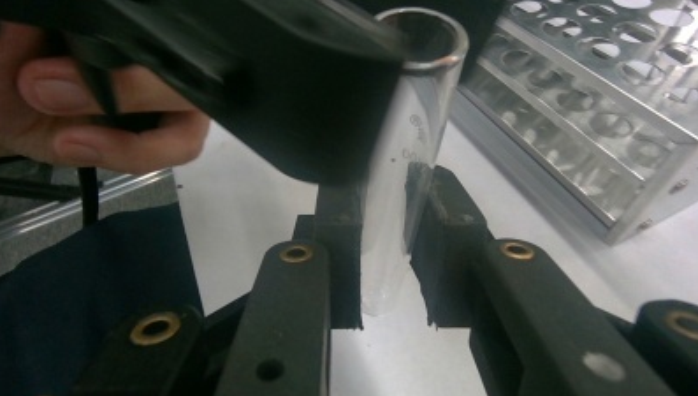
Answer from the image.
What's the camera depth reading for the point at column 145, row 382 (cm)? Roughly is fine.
5
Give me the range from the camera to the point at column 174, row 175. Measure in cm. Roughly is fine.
27
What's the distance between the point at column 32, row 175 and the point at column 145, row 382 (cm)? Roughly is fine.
156
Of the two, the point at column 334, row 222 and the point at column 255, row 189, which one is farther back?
point at column 255, row 189
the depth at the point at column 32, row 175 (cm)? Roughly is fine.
124
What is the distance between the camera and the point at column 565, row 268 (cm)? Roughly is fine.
19
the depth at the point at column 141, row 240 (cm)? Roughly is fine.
29
